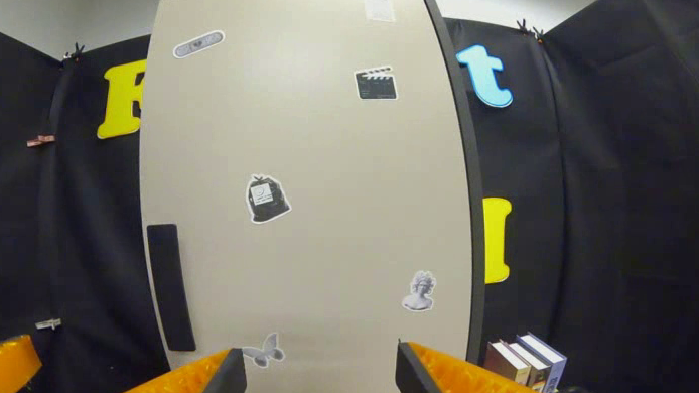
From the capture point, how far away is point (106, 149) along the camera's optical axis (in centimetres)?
68.6

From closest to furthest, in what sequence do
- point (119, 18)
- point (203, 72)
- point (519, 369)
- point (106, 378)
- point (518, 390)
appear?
point (518, 390) → point (203, 72) → point (519, 369) → point (106, 378) → point (119, 18)

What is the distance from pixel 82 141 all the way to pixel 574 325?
1.608 metres

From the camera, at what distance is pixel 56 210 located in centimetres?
60.5

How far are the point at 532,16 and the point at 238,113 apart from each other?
4.419ft

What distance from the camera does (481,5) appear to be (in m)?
0.994

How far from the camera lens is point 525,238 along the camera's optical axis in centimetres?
89.5

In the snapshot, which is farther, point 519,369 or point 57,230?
point 57,230

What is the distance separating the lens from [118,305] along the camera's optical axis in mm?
626

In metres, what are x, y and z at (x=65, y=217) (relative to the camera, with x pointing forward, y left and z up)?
(0.619, 0.750, -0.058)

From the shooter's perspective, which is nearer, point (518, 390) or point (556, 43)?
point (518, 390)

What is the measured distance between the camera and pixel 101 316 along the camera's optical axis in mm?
613

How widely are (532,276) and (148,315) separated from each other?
1.113 meters

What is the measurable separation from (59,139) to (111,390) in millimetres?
851

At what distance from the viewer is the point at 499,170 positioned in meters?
0.905

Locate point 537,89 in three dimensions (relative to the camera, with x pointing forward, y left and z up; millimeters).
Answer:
(929, -658, 415)

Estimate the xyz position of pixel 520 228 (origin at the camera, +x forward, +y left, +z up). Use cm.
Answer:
(89.7, -52.8, -10.5)

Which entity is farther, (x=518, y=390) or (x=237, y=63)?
(x=237, y=63)

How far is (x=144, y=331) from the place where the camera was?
642mm

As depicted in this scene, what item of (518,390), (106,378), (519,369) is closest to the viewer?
(518,390)

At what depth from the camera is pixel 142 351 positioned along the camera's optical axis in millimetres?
638

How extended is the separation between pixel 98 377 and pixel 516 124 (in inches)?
60.45

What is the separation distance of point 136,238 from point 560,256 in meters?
1.251
